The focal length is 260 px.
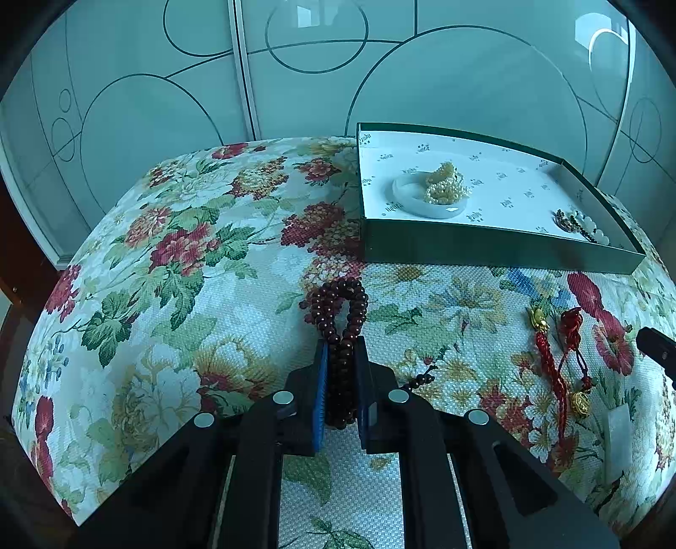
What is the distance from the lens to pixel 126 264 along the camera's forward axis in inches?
7.23

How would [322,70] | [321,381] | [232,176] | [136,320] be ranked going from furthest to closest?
[322,70], [232,176], [136,320], [321,381]

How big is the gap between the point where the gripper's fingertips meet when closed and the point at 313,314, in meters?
0.025

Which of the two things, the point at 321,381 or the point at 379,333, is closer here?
the point at 321,381

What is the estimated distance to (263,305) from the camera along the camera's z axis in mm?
152

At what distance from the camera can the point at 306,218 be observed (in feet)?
0.668

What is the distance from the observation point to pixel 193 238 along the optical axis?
0.648 ft

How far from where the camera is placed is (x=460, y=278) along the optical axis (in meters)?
0.160

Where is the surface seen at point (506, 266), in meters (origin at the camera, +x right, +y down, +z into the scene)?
(0.123, -0.012, 0.164)

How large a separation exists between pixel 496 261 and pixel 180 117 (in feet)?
1.733

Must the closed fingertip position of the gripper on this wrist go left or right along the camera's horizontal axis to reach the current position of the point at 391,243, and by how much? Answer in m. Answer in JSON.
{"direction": "right", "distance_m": 0.031}

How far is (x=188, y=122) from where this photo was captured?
348mm

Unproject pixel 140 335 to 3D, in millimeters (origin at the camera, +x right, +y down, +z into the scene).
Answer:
(-140, 37, 138)

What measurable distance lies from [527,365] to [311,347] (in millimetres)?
126

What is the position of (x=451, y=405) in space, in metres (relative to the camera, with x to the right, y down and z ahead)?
(0.055, 0.061, 0.110)

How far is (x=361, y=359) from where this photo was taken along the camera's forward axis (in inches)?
3.82

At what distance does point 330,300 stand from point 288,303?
0.027 meters

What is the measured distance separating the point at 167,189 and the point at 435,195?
1.056 feet

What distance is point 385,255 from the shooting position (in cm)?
16.4

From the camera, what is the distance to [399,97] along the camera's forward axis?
313 millimetres

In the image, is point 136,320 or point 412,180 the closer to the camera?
point 136,320

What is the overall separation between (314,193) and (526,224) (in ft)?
0.678

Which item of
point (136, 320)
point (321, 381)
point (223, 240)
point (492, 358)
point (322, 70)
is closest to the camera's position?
point (321, 381)

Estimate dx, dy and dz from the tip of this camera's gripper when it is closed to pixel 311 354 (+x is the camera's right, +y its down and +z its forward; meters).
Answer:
(-0.015, 0.003, 0.001)

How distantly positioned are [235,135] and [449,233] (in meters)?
0.414

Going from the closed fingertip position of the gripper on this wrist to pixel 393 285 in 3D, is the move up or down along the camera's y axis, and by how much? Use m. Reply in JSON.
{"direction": "up", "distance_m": 0.033}

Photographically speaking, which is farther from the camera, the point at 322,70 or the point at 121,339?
the point at 322,70
